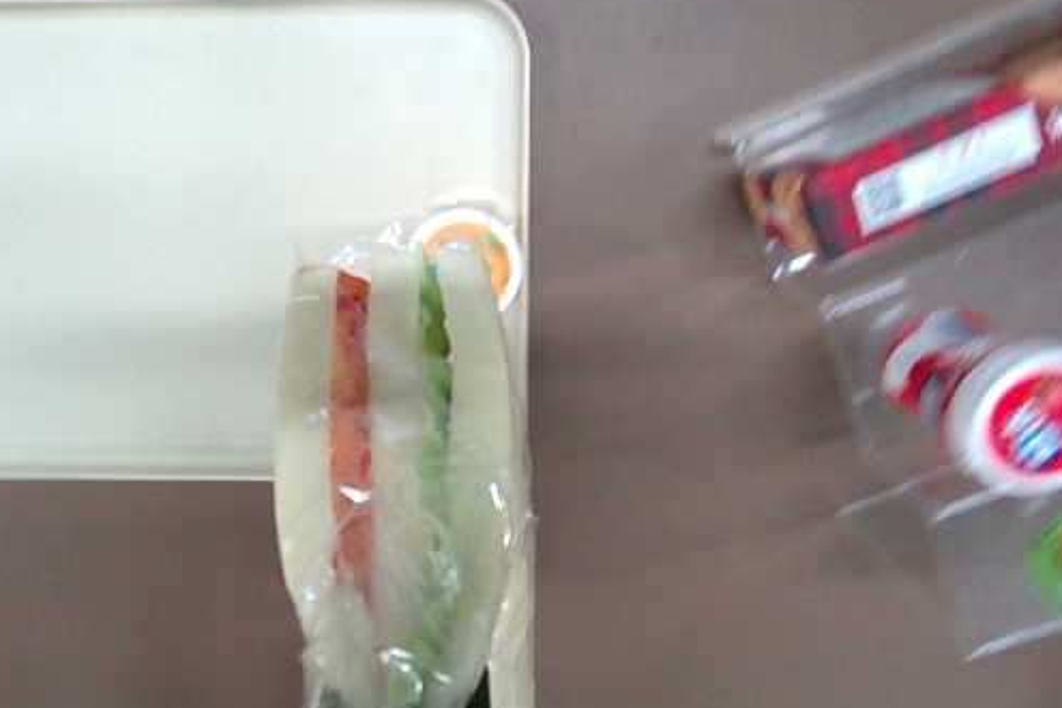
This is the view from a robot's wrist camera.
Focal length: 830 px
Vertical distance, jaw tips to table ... 33.5 centimeters
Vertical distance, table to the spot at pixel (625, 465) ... 0.0 centimeters
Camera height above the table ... 46.6 centimeters
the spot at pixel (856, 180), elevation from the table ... 11.3 centimeters
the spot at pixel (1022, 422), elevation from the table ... 17.2 centimeters
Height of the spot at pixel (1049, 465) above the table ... 17.2 centimeters
